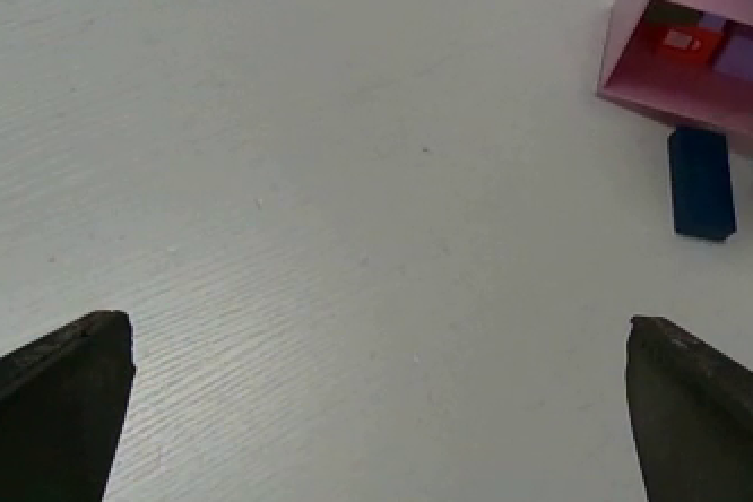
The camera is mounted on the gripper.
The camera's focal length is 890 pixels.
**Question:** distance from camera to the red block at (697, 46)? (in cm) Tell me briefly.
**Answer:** Looks like 49.3 cm.

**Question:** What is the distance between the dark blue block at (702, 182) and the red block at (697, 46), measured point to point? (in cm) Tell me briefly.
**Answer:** Close to 8.1 cm.

